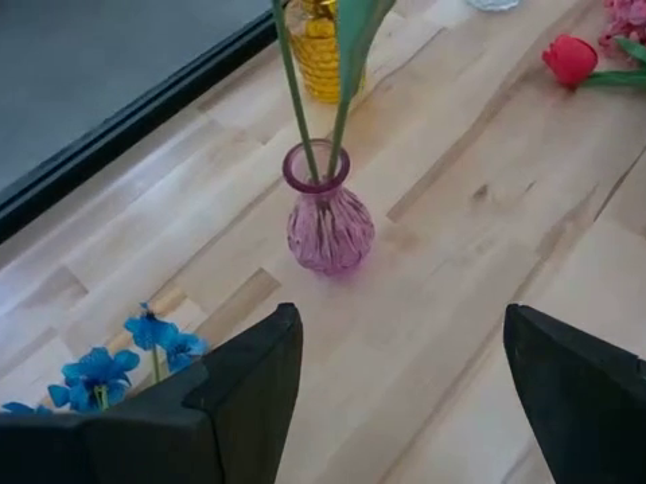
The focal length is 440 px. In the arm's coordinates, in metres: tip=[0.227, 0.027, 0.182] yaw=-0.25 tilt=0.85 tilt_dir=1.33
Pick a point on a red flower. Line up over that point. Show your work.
Red flower: pixel (569, 55)
Where the gripper would land: (386, 420)
Offset right in the image ≈ 0.172 m
Offset up in the image ≈ 0.301 m
Image right, in the arm's axes = (cos(yaw), sin(yaw)) = (cos(-0.25), sin(-0.25)) = (0.969, -0.247)
Image up, in the arm's axes = (-sin(yaw), cos(yaw)) = (0.247, 0.969)
Move = offset right × image right + offset up × image up = 0.172 × (0.969, -0.247) + 0.301 × (0.247, 0.969) = (0.241, 0.249) m
Target = tip + move = (0.227, 0.027) + (0.241, 0.249) = (0.468, 0.276) m
Length of the move = √(0.241² + 0.249²) = 0.347 m
Lined up already (within 0.02 m)? 0.347 ≥ 0.02, so no
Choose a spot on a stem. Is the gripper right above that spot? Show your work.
Stem: pixel (306, 139)
Where the gripper would land: (386, 420)
Offset right in the image ≈ -0.043 m
Offset up in the image ≈ 0.129 m
Image right, in the arm's axes = (cos(yaw), sin(yaw)) = (cos(-0.25), sin(-0.25)) = (0.969, -0.247)
Image up, in the arm's axes = (-sin(yaw), cos(yaw)) = (0.247, 0.969)
Move = offset right × image right + offset up × image up = -0.043 × (0.969, -0.247) + 0.129 × (0.247, 0.969) = (-0.010, 0.136) m
Target = tip + move = (0.227, 0.027) + (-0.010, 0.136) = (0.217, 0.163) m
Length of the move = √((-0.010)² + 0.136²) = 0.136 m
Lined up (within 0.02 m)? 0.136 ≥ 0.02, so no
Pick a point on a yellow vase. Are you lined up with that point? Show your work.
Yellow vase: pixel (322, 51)
Where the gripper would land: (386, 420)
Offset right in the image ≈ -0.048 m
Offset up in the image ≈ 0.281 m
Image right, in the arm's axes = (cos(yaw), sin(yaw)) = (cos(-0.25), sin(-0.25)) = (0.969, -0.247)
Image up, in the arm's axes = (-sin(yaw), cos(yaw)) = (0.247, 0.969)
Move = offset right × image right + offset up × image up = -0.048 × (0.969, -0.247) + 0.281 × (0.247, 0.969) = (0.023, 0.284) m
Target = tip + move = (0.227, 0.027) + (0.023, 0.284) = (0.250, 0.311) m
Length of the move = √(0.023² + 0.284²) = 0.285 m
Lined up (within 0.02 m)? 0.285 ≥ 0.02, so no
